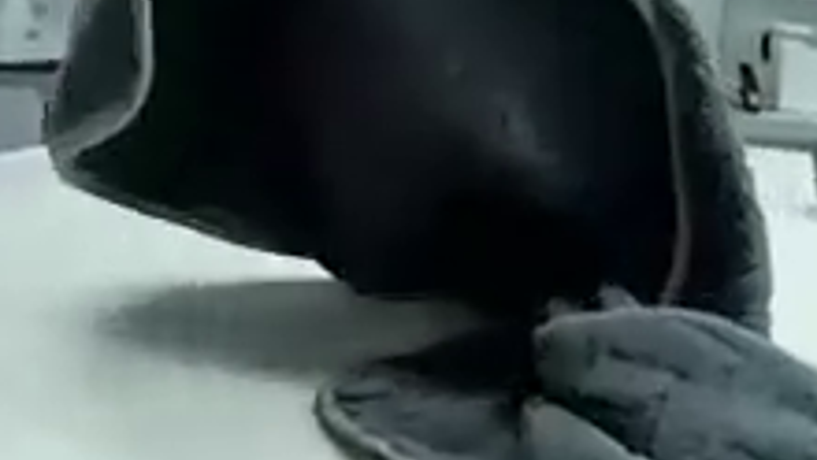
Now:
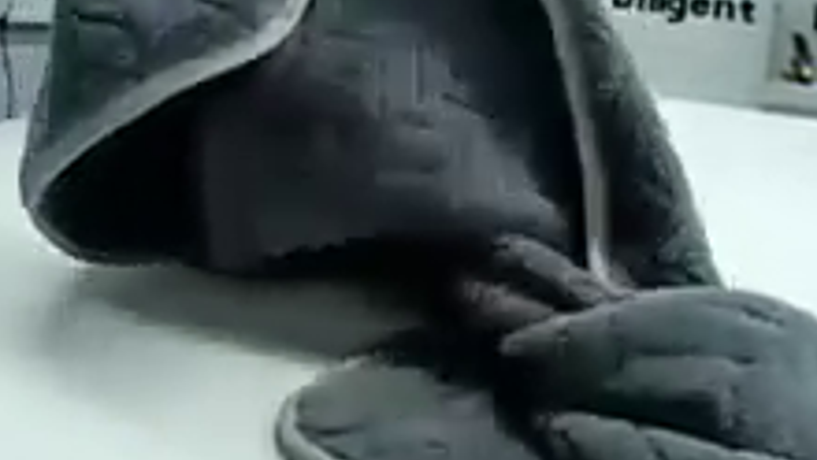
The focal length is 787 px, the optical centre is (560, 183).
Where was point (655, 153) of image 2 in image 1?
moved
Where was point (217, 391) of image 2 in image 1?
[179, 415]
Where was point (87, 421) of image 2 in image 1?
[57, 444]
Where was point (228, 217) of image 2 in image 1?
moved
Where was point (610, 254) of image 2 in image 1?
moved
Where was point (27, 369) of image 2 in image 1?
out of view
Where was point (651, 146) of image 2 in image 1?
moved
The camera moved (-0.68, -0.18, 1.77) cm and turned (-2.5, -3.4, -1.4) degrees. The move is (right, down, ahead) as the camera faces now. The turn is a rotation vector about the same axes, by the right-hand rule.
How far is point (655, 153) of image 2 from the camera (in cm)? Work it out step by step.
In image 1: it moved, so can't triangulate
Depth: about 28.8 cm
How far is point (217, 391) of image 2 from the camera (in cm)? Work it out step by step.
In image 1: (179, 415)
Lens distortion: too large to triangulate
Depth: about 25.2 cm
